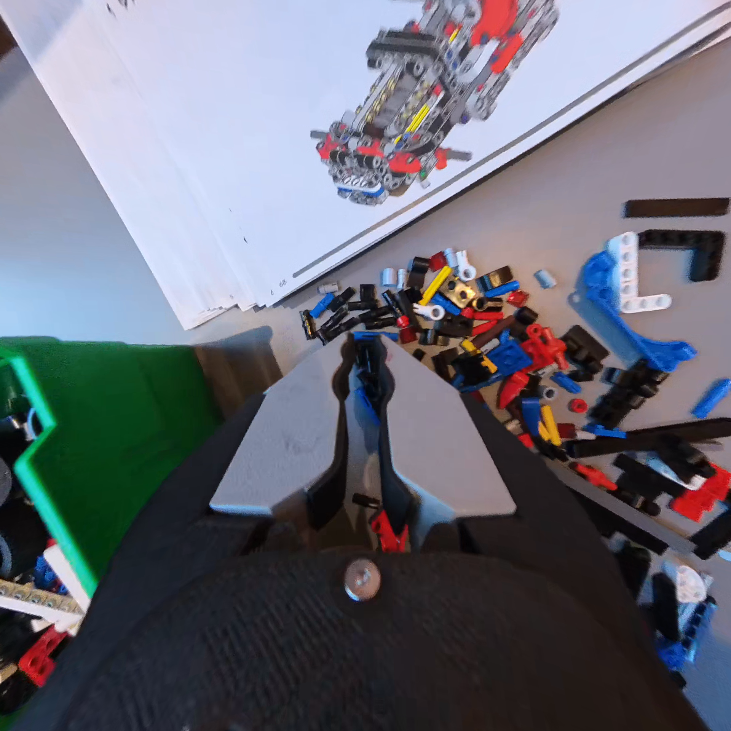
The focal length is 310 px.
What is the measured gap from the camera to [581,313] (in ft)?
0.536

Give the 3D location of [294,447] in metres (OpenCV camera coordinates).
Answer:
(-0.018, 0.021, 0.078)

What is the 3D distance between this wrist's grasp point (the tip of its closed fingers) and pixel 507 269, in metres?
0.080

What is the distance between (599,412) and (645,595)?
0.123 metres

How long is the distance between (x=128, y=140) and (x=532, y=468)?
222 mm

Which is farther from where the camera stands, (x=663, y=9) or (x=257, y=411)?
(x=663, y=9)

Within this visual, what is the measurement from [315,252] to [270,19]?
102mm

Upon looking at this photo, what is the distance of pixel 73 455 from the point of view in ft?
0.272

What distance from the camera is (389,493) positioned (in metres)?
0.075

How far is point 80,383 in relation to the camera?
93 millimetres

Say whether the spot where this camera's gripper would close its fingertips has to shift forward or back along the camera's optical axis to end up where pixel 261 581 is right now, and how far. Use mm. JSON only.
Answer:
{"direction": "back", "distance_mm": 103}

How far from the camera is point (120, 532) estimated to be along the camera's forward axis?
88 mm

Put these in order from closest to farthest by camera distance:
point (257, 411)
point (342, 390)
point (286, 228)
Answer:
point (257, 411), point (342, 390), point (286, 228)

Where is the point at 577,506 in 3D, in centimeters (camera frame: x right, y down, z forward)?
(4.5, 3.0, 6.4)

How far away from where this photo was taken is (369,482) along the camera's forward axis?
181mm

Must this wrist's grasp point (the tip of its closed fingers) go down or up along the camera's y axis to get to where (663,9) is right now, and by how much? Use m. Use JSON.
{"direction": "up", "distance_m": 0.122}

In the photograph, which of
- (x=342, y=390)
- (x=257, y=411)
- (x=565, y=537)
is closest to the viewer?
(x=565, y=537)

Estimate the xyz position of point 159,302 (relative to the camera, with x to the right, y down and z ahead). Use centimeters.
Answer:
(-11.3, -3.4, 16.9)

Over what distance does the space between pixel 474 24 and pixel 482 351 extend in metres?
0.139

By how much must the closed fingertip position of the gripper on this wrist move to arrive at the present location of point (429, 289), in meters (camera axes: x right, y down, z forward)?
(0.034, -0.024, 0.007)

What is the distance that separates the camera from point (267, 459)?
0.074m

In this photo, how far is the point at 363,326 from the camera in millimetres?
167

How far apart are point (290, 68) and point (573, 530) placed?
0.653 ft

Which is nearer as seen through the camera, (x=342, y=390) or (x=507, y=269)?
(x=342, y=390)

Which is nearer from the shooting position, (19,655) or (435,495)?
(435,495)

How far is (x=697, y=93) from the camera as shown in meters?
0.146

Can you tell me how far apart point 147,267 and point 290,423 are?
0.145m
